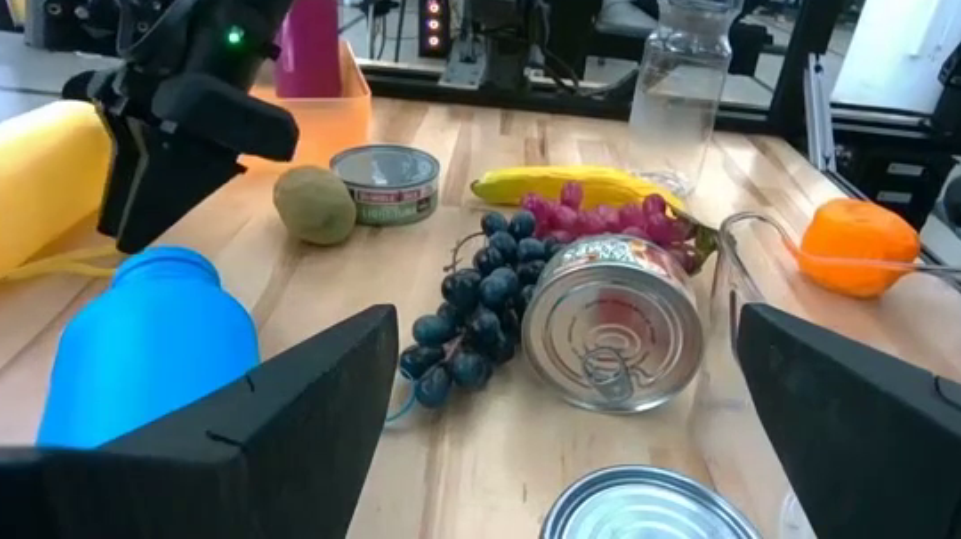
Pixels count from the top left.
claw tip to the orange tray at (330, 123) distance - 429 mm.
